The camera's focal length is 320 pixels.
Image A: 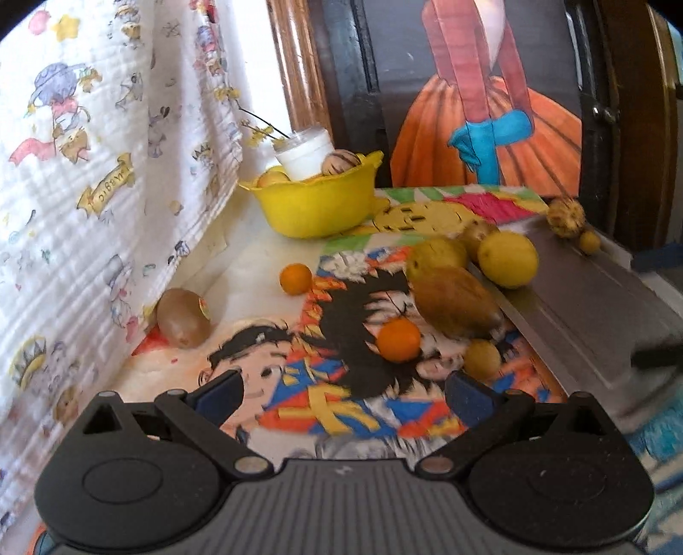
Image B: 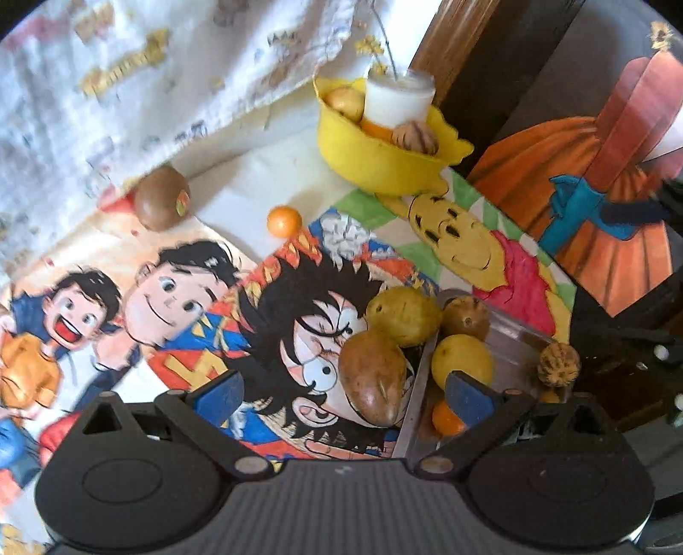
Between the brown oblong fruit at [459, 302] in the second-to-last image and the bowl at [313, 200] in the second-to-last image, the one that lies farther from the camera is the bowl.
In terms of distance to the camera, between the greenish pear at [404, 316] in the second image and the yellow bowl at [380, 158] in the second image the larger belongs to the yellow bowl.
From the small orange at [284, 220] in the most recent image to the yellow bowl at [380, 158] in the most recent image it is 12.8 cm.
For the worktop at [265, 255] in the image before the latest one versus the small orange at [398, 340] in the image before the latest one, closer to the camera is the small orange.
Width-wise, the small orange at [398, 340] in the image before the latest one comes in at 3.3 cm.
